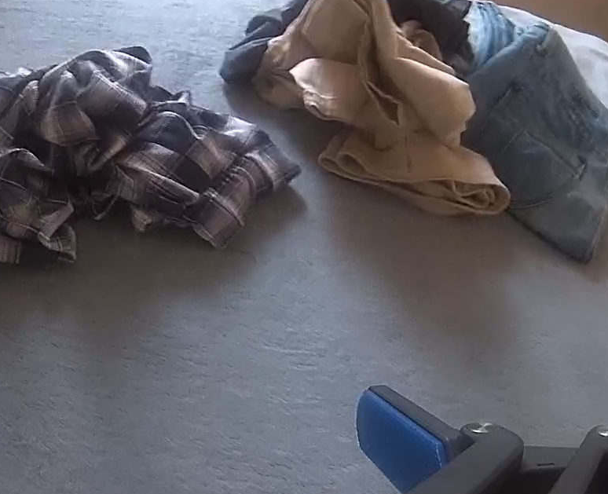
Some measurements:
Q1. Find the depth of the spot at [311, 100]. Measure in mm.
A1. 488

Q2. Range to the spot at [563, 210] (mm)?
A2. 558

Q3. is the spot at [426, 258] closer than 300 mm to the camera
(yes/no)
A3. no

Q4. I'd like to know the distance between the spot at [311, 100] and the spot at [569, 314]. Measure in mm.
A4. 309

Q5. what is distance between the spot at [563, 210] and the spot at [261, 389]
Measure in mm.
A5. 373

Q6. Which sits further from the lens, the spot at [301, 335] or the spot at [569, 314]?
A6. spot at [569, 314]

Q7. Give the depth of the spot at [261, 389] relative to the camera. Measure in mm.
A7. 378

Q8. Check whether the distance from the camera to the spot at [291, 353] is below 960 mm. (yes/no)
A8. yes

